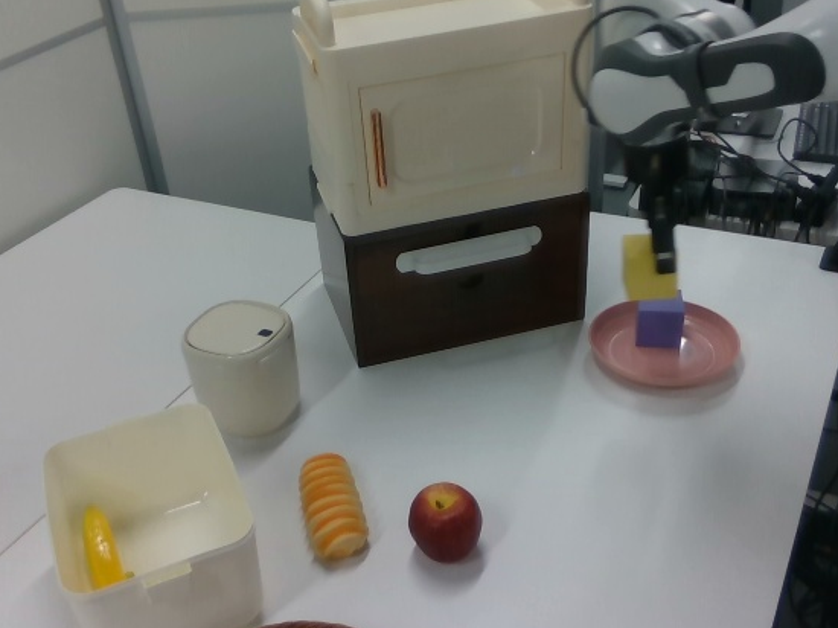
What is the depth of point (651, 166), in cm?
106.6
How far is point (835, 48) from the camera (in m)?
0.728
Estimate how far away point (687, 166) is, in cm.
107.8
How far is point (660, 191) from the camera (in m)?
1.079
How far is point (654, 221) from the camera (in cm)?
107.1
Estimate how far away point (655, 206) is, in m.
1.088
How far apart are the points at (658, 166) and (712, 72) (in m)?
0.262
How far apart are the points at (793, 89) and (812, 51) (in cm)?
3.3
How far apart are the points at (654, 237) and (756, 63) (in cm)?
34.2
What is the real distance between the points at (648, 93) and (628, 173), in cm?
23.3
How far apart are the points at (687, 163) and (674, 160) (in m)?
0.027
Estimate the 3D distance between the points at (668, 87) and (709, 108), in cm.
4.5
